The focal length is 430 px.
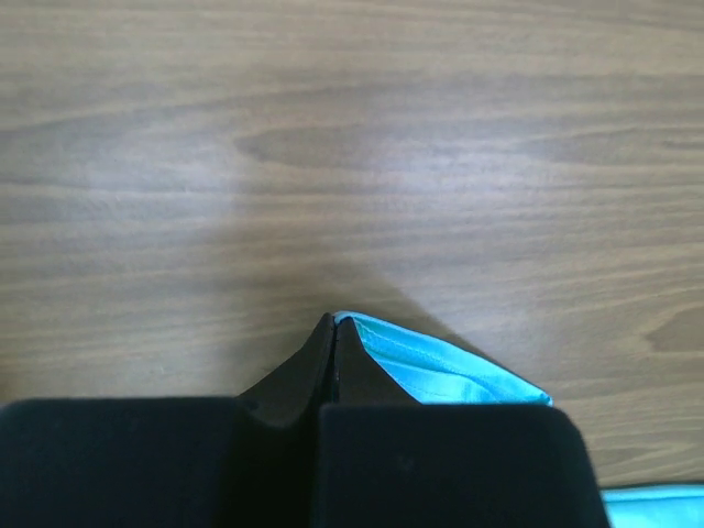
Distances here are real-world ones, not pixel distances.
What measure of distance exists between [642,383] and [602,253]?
0.082 metres

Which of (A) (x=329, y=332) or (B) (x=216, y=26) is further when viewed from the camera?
(B) (x=216, y=26)

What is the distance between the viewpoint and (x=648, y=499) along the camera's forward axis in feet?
0.810

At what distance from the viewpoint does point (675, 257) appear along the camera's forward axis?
212mm

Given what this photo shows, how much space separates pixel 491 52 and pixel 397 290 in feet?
0.340

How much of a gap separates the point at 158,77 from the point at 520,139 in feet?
0.470

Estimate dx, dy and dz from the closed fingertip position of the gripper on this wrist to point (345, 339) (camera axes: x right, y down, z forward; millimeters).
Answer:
(4, 0, -33)

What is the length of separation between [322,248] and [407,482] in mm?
150

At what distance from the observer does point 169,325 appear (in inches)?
6.81

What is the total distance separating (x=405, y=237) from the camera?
7.18 inches

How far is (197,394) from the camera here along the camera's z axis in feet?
0.621

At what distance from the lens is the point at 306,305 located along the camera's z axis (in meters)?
0.182

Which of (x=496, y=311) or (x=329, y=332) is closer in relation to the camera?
(x=329, y=332)

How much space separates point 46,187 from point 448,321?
6.60 inches

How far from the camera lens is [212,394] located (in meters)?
0.184

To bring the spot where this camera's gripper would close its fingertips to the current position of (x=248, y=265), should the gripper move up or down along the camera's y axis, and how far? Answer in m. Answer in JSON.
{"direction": "up", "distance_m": 0.020}

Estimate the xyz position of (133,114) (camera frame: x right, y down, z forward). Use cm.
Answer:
(-7.9, -5.5, 15.2)

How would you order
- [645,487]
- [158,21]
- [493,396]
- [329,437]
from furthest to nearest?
[645,487] → [493,396] → [158,21] → [329,437]

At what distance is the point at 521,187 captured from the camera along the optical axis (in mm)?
187

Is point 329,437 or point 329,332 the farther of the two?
point 329,332

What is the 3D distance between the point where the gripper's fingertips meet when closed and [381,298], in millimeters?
43

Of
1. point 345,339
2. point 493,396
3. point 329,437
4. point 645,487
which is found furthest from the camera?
point 645,487

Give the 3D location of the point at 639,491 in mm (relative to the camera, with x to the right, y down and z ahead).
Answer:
(164, 128, 246)

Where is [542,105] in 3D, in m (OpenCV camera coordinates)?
(0.079, -0.069, 0.179)

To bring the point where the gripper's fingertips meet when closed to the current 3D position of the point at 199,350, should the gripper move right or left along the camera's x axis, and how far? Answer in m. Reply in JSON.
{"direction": "left", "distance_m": 0.058}

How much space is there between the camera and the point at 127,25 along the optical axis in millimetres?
145
